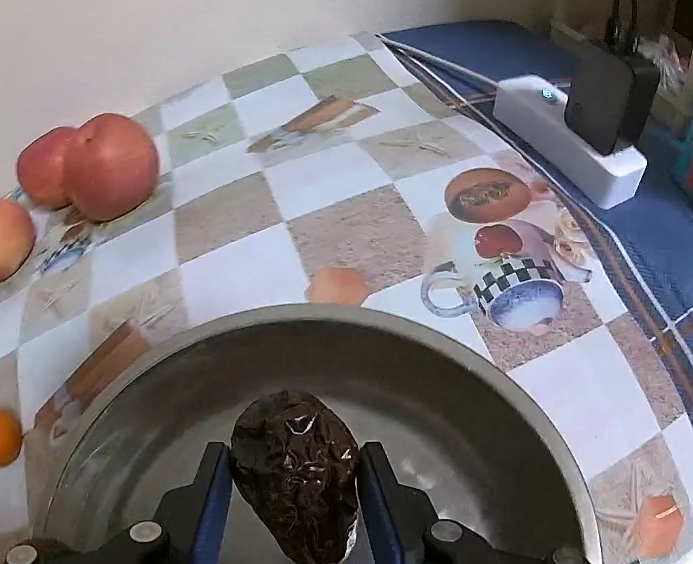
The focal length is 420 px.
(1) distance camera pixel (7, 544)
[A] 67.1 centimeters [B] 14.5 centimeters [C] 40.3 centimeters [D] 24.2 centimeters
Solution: B
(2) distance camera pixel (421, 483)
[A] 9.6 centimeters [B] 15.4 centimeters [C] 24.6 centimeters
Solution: B
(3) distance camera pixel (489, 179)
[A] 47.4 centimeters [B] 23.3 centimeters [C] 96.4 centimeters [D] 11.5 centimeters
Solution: B
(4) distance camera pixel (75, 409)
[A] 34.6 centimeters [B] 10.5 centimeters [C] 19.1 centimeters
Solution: C
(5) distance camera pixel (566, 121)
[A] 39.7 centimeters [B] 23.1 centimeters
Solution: B
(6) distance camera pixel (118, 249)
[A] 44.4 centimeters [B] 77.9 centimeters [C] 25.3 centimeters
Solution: C
